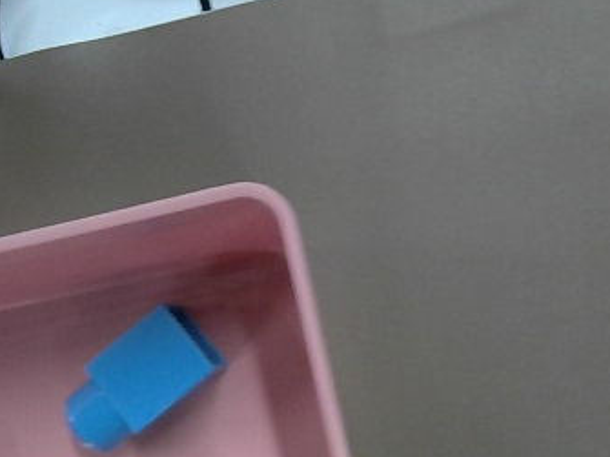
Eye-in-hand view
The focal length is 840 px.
> Can you tell how far the surface at (30, 283) is from the camera?
A) 15.1 cm
B) 60.3 cm
C) 30.1 cm
D) 7.5 cm
C
> Can you tell how far the surface at (468, 68) is from the camera?
A) 67.5 cm
B) 33.8 cm
B
> Can you tell how far the surface at (461, 436) is from the camera?
A) 32.3 cm
B) 14.9 cm
C) 6.9 cm
A
> Can you tell how far the surface at (496, 272) is from the camera?
A) 32.9 cm
B) 55.1 cm
A
> Can you tell how far the surface at (574, 252) is from the camera?
A) 32.7 cm
B) 11.6 cm
C) 54.8 cm
D) 19.5 cm
A
> Can you tell how far the surface at (558, 111) is from the camera?
A) 9.0 cm
B) 13.9 cm
C) 21.6 cm
D) 33.3 cm
D
> Given 25 cm, is the surface at (13, 111) nearer the camera than that?
A) Yes
B) No
B
> Not the pixel distance, the real one: how far is the surface at (461, 436) from the surface at (496, 272)?
A) 4.2 cm
B) 10.0 cm
C) 2.7 cm
D) 6.5 cm
D
